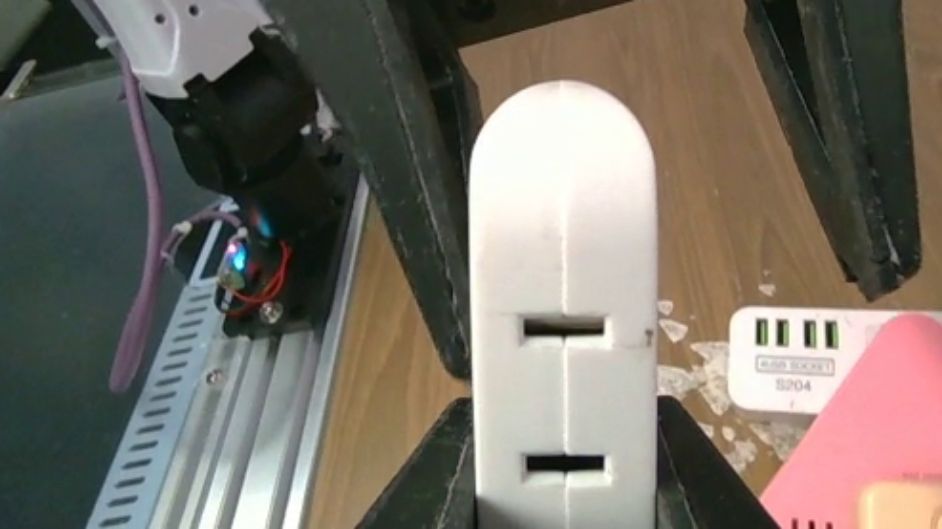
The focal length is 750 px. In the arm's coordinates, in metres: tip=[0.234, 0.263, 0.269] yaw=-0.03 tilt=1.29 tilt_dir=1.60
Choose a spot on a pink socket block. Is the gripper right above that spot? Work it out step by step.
Pink socket block: pixel (914, 415)
Going straight down, the gripper lands at: (566, 441)
Offset right in the picture ≈ 0.099 m
Offset up in the picture ≈ 0.105 m
Picture right, in the arm's axes = (cos(yaw), sin(yaw)) = (cos(-0.03), sin(-0.03)) = (1.000, -0.030)
Picture up, in the arm's axes = (-sin(yaw), cos(yaw)) = (0.030, 1.000)
Move = offset right * picture right + offset up * picture up = 0.099 * (1.000, -0.030) + 0.105 * (0.030, 1.000) = (0.102, 0.102) m
New position = tip + move = (0.234, 0.263) + (0.102, 0.102) = (0.336, 0.365) m
Distance to move = sqrt(0.102^2 + 0.102^2) = 0.144 m
Lined up (within 0.02 m)? 0.144 >= 0.02, so no
